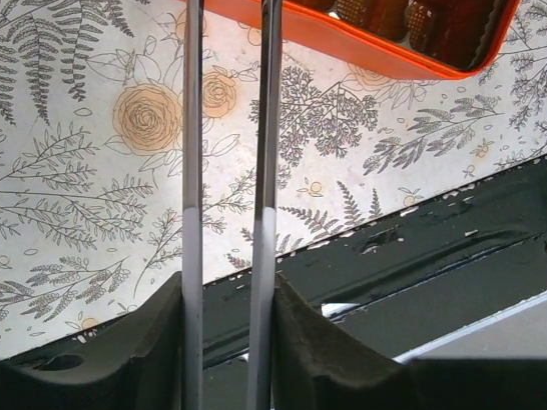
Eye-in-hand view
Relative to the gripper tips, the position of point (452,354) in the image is lower.
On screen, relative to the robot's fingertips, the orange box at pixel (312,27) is higher.
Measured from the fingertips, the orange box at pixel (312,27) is 6 inches away.
